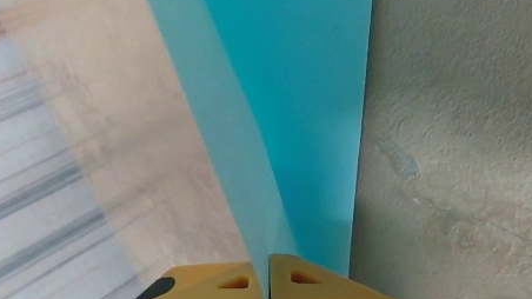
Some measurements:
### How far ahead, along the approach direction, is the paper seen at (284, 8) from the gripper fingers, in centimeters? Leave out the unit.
6.4

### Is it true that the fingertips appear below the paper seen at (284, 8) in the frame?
yes

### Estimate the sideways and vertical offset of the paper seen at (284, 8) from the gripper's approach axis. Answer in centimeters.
0.3 to the right and 3.9 up

